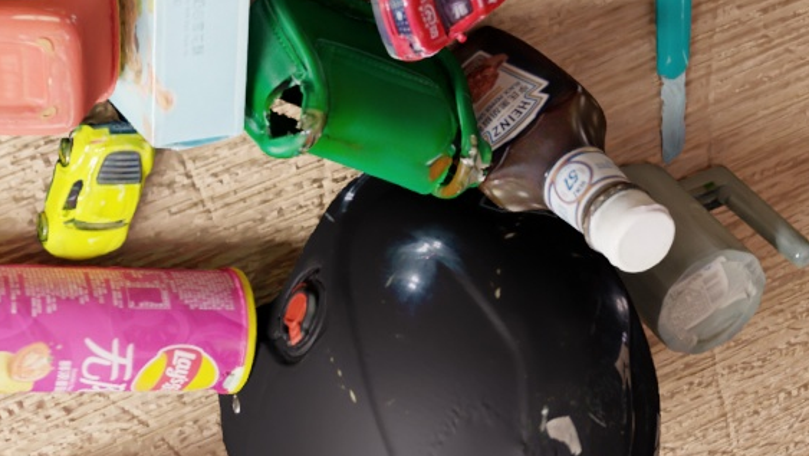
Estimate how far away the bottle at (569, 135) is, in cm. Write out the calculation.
Endpoints: (474, 30), (634, 274)
True span ≈ 15.6 cm
Span in the image = √((634 - 474)² + (274 - 30)²) = 292 px
Focal length ≈ 1320 px
Distance = focal length · true span / span in the image = 1320 · 15.6 / 292 = 70.5 cm
